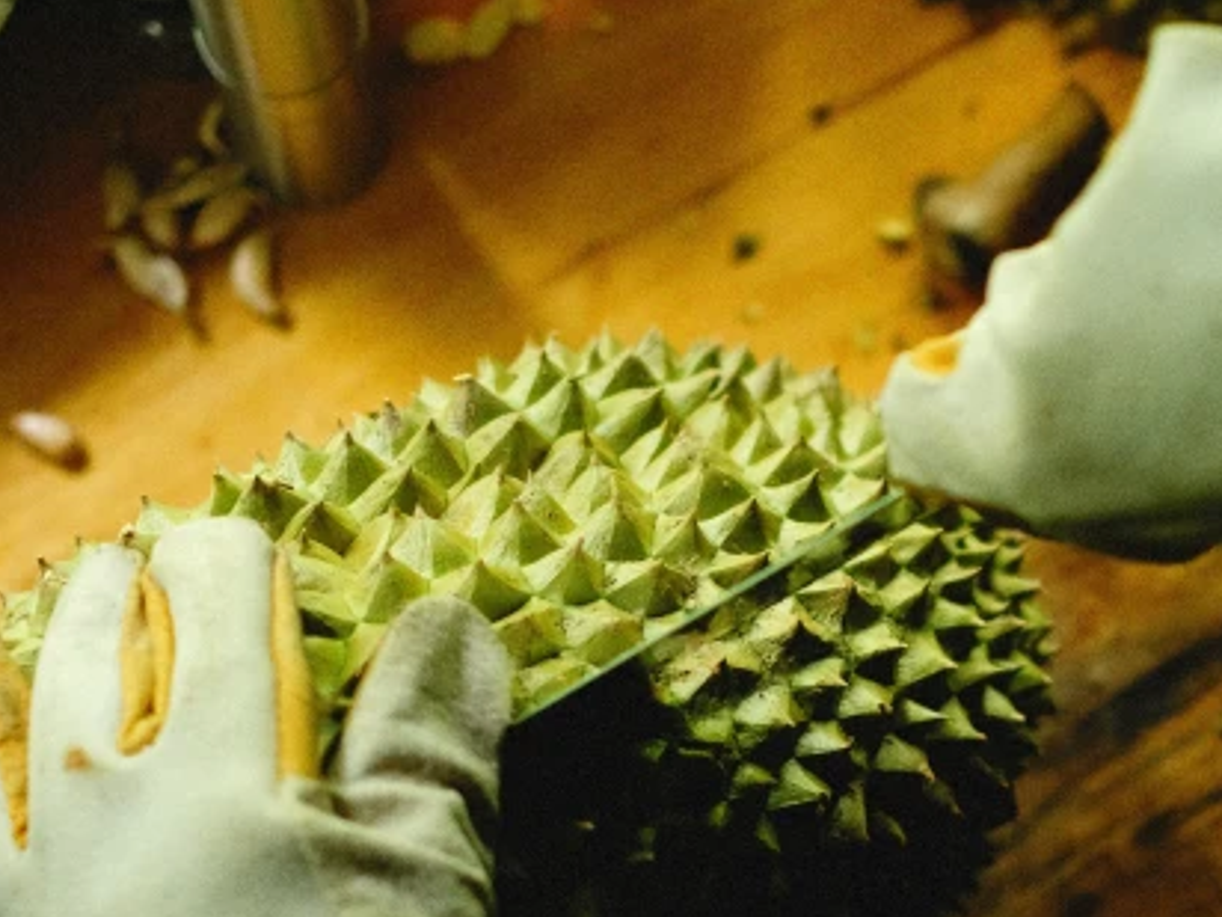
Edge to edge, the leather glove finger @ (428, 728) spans 36 mm.
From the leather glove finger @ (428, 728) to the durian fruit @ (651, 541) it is 91 mm.
